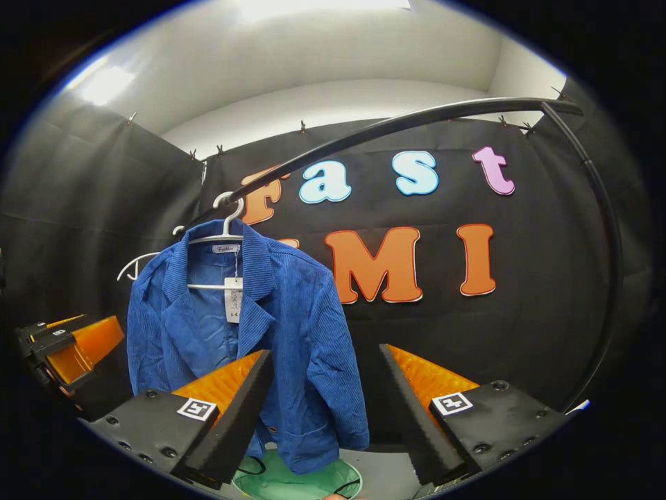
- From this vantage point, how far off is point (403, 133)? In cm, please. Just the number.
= 95.8
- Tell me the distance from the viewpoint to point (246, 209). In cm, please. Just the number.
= 108.8
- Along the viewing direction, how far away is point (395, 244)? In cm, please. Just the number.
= 86.3
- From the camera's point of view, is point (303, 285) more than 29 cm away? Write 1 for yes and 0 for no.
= 1
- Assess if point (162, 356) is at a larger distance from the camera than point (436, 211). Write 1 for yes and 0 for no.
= 0
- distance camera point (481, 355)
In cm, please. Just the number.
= 68.2
